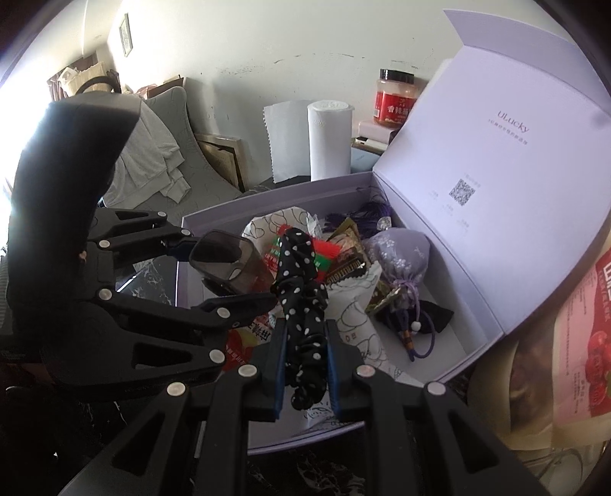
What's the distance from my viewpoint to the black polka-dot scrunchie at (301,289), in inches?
4.7 inches
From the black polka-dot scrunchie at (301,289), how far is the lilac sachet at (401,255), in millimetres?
103 millimetres
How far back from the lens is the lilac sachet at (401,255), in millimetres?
180 millimetres
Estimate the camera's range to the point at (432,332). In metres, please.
0.163 metres
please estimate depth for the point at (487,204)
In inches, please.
5.6 inches
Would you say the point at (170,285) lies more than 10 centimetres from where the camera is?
Yes
